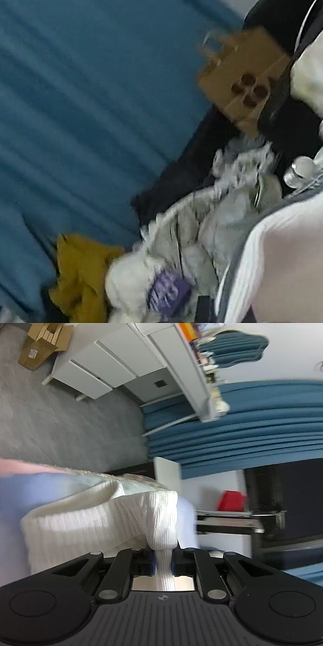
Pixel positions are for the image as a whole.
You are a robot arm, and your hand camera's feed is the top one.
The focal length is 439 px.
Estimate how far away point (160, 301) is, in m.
0.94
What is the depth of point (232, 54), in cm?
134.7
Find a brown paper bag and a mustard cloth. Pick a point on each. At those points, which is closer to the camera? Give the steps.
Brown paper bag: at (241, 77), depth ≈ 138.1 cm
Mustard cloth: at (82, 278), depth ≈ 104.6 cm
Depths: 104.6 < 138.1
Answer: mustard cloth
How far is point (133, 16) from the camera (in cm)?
156.7
